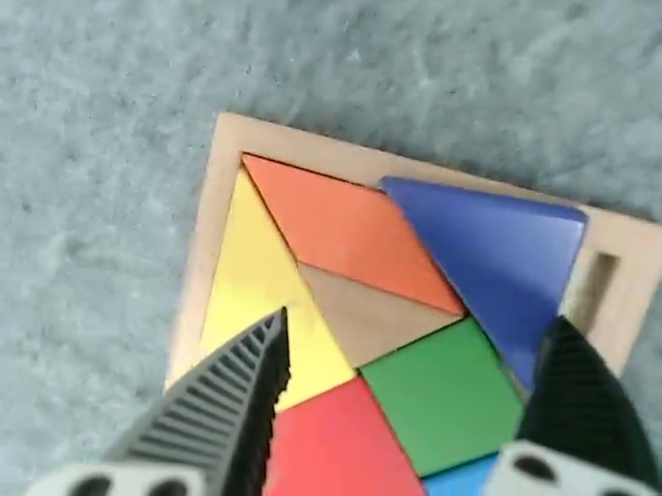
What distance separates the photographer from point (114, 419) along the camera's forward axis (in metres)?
0.185

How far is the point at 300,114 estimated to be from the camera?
132mm

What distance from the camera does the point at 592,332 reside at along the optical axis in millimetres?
125

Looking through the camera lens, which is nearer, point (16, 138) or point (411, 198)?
point (411, 198)

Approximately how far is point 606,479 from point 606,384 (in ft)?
0.104

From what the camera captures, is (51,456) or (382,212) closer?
(382,212)

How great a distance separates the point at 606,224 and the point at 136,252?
0.144 m

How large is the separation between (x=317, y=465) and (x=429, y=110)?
0.373 ft

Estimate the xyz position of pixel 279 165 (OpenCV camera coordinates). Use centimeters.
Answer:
(-1.5, -2.6, 13.7)

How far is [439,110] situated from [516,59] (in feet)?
0.071

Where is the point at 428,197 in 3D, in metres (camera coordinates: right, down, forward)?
(0.026, -0.015, 0.126)

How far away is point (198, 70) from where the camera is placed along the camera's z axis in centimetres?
14.1

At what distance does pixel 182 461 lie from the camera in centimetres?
7.8

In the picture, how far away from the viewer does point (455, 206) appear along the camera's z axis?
0.409 ft

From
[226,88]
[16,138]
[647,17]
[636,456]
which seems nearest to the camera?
[636,456]

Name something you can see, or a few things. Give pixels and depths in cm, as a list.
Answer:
- tray (222, 140): 14.0 cm

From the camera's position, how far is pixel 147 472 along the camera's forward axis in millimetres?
73

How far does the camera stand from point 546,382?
0.095 meters
